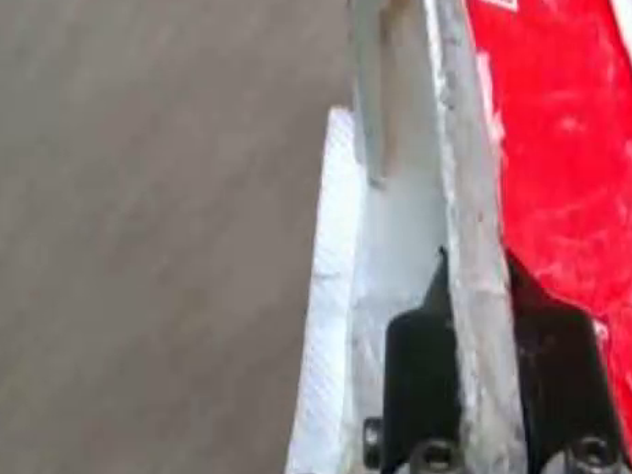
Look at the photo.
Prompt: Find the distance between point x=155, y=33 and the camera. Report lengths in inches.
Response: ~9.5 in

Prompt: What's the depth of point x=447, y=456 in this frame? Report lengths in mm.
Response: ~91 mm

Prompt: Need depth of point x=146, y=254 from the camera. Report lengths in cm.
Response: ~20.3 cm

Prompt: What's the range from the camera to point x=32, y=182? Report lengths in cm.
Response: ~20.9 cm

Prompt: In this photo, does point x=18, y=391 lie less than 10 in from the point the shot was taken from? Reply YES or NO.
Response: YES

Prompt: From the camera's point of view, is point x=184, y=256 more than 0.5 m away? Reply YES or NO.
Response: NO

